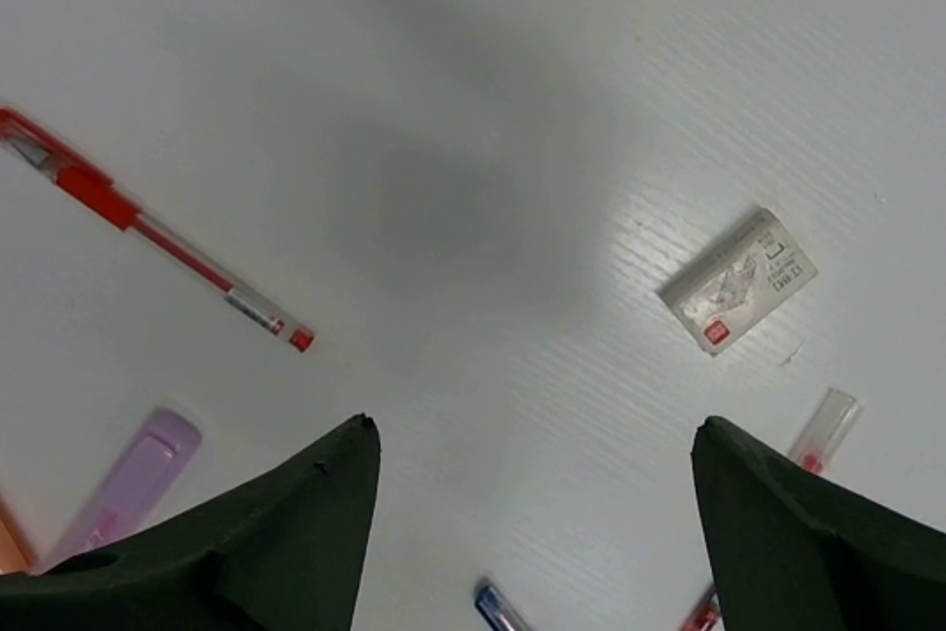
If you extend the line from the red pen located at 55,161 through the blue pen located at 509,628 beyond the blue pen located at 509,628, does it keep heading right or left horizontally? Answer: right
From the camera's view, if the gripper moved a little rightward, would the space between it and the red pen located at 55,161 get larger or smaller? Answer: larger
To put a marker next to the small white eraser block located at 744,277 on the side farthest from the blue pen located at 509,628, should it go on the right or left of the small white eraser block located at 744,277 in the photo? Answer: right
